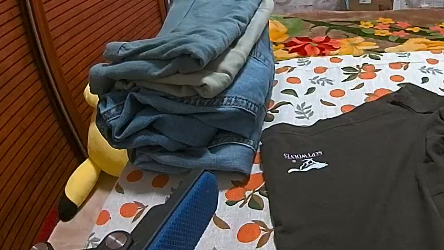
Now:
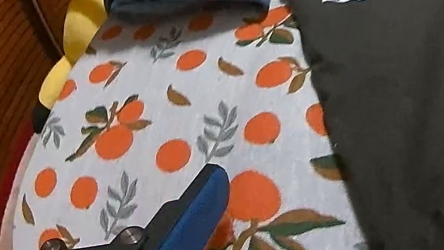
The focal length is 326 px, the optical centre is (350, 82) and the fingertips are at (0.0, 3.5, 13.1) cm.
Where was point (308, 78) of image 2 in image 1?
[272, 236]
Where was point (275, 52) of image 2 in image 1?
[251, 215]
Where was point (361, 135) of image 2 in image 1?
out of view
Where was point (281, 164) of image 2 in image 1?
out of view
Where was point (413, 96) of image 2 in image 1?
out of view
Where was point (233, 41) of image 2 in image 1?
[224, 200]
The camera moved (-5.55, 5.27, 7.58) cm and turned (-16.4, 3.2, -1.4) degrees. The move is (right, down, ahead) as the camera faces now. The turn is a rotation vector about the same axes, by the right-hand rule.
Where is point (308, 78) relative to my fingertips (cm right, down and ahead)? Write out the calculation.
In image 1: (272, 236)
Lens distortion: too large to triangulate
Depth: about 17.9 cm
Right of the camera = (x - centre x) * depth / focal length = (308 - 350) * 17.9 / 326 = -2.3 cm
Down from the camera = (y - centre y) * depth / focal length = (78 - 82) * 17.9 / 326 = -0.2 cm
From the fingertips = (right, down, depth) - fingertips = (-2.3, -0.2, 17.9) - (0.0, 3.5, 13.1) = (-2.3, -3.7, 4.8) cm
If I closed now, would that point be between the fingertips? no
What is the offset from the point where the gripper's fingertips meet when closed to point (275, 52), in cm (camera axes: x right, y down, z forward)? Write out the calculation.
In image 1: (251, 215)
Lens distortion: too large to triangulate
Depth: about 19.3 cm
Right of the camera: about -4.6 cm
Down from the camera: about -1.8 cm
From the fingertips = (right, down, depth) - fingertips = (-4.6, -1.8, 19.3) - (0.0, 3.5, 13.1) = (-4.6, -5.3, 6.2) cm
If I closed now, would that point be between the fingertips? no
